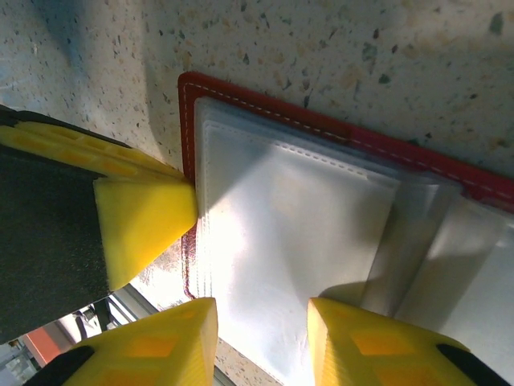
- left/right distance from the fingertips to the pale whitish rectangle seen at <297, 233>
Report lengths in centimeters.
= right 0.9
- Figure out if the end effector must move up or down in its own image frame to point at the pale whitish rectangle seen at <297, 233>.
= up
